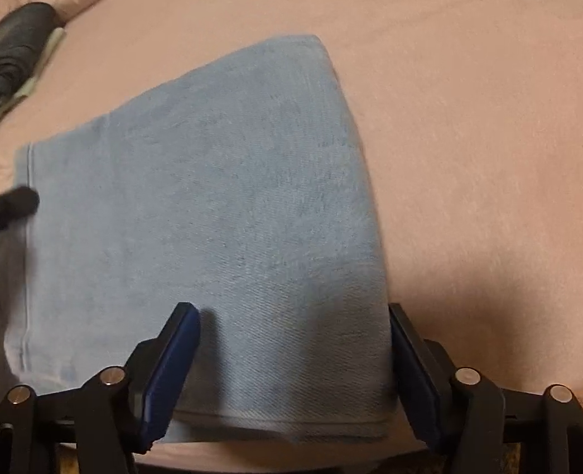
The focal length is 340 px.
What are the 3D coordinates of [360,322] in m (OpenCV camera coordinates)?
(0.022, 0.027, 0.105)

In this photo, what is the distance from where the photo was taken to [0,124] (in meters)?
0.416

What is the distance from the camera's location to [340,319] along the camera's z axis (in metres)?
0.108

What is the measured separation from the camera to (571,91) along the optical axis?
123 mm

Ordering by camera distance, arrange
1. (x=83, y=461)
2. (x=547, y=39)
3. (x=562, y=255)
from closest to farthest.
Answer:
1. (x=83, y=461)
2. (x=562, y=255)
3. (x=547, y=39)

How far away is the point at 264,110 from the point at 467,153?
92 mm

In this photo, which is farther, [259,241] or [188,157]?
[188,157]

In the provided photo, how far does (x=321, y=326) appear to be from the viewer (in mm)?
109

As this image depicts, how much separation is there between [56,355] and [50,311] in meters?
0.027

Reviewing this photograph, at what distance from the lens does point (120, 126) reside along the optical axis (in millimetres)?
177

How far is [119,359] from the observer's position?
135 millimetres

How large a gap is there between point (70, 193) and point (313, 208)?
15.2 cm

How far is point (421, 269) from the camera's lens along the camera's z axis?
0.409 ft

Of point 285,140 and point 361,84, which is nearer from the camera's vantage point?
point 285,140

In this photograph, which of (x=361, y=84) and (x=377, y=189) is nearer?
(x=377, y=189)

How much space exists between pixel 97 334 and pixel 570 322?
0.205m

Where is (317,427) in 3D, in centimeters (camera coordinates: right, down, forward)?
(0.8, 6.1, 9.8)

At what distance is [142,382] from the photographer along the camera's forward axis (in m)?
0.072

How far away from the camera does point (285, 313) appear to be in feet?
0.376

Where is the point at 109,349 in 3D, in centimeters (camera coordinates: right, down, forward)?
(-8.4, 5.3, 13.9)

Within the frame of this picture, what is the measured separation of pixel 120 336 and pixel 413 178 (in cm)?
14.8

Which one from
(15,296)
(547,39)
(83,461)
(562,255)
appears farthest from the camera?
(15,296)
